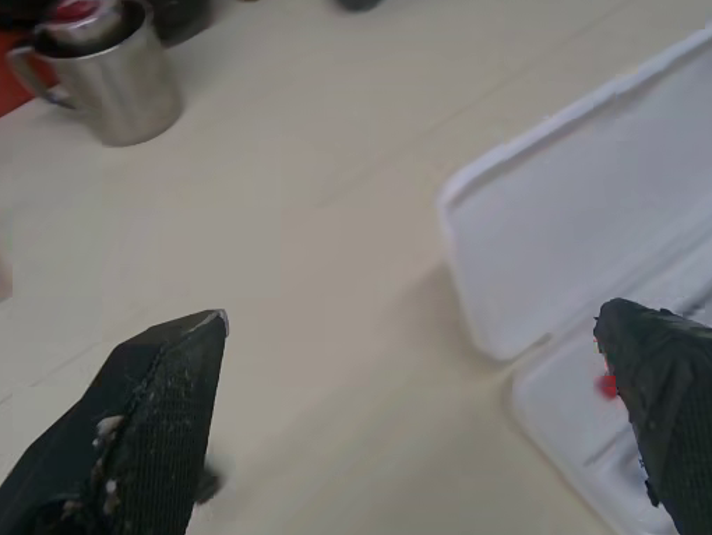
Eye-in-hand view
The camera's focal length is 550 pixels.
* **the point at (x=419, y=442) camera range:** 239 millimetres
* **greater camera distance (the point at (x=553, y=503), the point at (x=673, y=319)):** The point at (x=553, y=503)
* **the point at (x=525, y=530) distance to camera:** 213 millimetres
